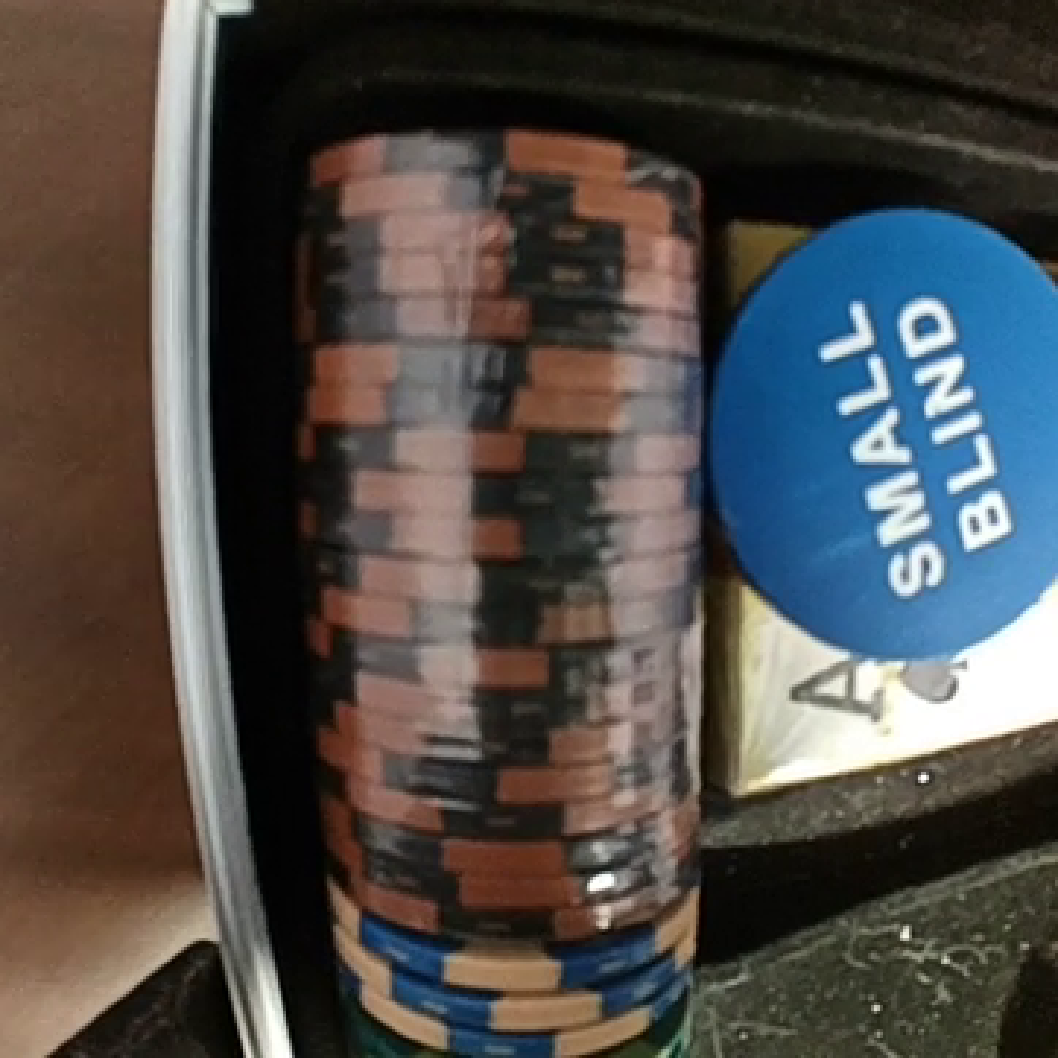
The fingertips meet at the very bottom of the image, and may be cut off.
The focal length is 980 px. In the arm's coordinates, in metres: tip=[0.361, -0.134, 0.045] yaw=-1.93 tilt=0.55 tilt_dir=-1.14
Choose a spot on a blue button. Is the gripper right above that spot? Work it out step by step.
Blue button: at (904, 434)
Where the gripper would land: (631, 1012)
Error right in the picture: about 0.027 m
Error up in the picture: about 0.059 m
Picture right, in the arm's axes = (cos(yaw), sin(yaw)) = (cos(-1.93), sin(-1.93)) = (-0.352, -0.936)
Picture up, in the arm's axes = (-sin(yaw), cos(yaw)) = (0.936, -0.352)
Move = error right * picture right + error up * picture up = 0.027 * (-0.352, -0.936) + 0.059 * (0.936, -0.352) = (0.046, -0.046) m
Goal = tip + move = (0.361, -0.134) + (0.046, -0.046) = (0.407, -0.180) m
Length of the move = sqrt(0.046^2 + (-0.046)^2) = 0.065 m
Lined up (within 0.02 m)? 0.065 >= 0.02, so no
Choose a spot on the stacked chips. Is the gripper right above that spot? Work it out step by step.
Stacked chips: at (510, 533)
Where the gripper would land: (631, 1012)
Error right in the picture: about -0.015 m
Error up in the picture: about 0.051 m
Picture right, in the arm's axes = (cos(yaw), sin(yaw)) = (cos(-1.93), sin(-1.93)) = (-0.352, -0.936)
Picture up, in the arm's axes = (-sin(yaw), cos(yaw)) = (0.936, -0.352)
Move = error right * picture right + error up * picture up = -0.015 * (-0.352, -0.936) + 0.051 * (0.936, -0.352) = (0.053, -0.004) m
Goal = tip + move = (0.361, -0.134) + (0.053, -0.004) = (0.414, -0.138) m
Length of the move = sqrt(0.053^2 + (-0.004)^2) = 0.053 m
Lined up (within 0.02 m)? 0.053 >= 0.02, so no
